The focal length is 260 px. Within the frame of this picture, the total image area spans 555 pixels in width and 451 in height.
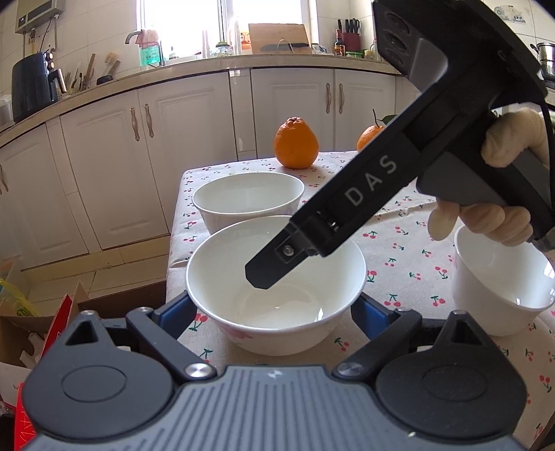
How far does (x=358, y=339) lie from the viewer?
163mm

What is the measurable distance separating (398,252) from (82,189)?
1196mm

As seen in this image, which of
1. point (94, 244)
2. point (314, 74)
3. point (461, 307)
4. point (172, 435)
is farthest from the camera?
point (94, 244)

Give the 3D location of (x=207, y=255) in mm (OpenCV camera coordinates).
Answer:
(-45, 15, 171)

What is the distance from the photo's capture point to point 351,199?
8.3 cm

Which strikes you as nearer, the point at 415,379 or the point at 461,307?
the point at 415,379

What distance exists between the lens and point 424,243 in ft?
0.83

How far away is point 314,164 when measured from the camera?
482 millimetres

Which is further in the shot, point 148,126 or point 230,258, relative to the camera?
point 148,126

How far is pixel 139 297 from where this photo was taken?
1.764ft

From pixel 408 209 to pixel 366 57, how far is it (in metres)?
1.41

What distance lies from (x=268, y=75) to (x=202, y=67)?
27.7cm

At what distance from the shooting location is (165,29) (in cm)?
107.6

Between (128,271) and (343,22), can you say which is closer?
(128,271)

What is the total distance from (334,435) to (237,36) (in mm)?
1608

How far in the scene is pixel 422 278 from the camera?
0.21 m

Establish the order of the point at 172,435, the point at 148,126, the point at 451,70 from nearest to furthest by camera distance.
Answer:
the point at 172,435, the point at 451,70, the point at 148,126

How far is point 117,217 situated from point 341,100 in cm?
116.3

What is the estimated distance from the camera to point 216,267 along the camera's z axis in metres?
0.17

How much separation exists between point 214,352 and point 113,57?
1.59 meters

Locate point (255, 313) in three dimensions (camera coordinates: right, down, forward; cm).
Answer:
(-1.4, 5.6, 17.6)

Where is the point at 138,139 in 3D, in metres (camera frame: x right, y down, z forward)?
(-0.553, -0.379, 0.895)

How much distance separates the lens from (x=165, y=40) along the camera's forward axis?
3.635 ft
